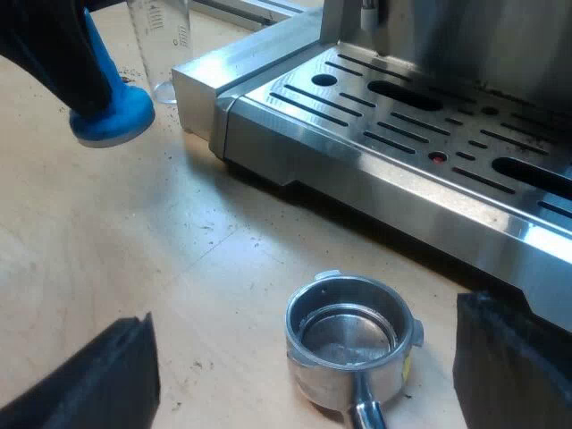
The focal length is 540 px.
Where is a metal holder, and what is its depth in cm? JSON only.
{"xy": [352, 331], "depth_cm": 27.7}
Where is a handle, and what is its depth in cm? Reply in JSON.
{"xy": [364, 416], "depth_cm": 23.6}
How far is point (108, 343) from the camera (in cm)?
9.3
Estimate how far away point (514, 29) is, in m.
0.351
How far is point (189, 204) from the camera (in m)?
0.378
